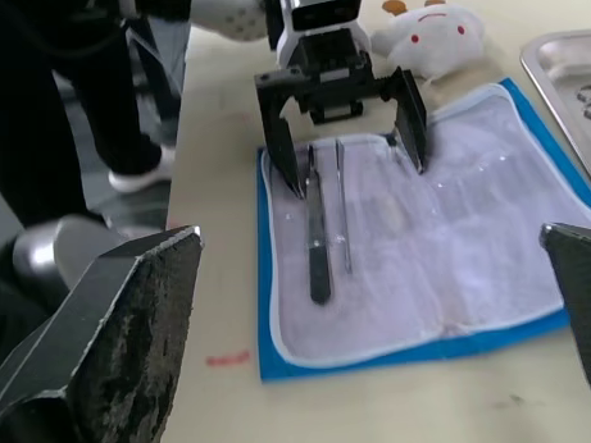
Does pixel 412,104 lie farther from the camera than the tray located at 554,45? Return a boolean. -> false
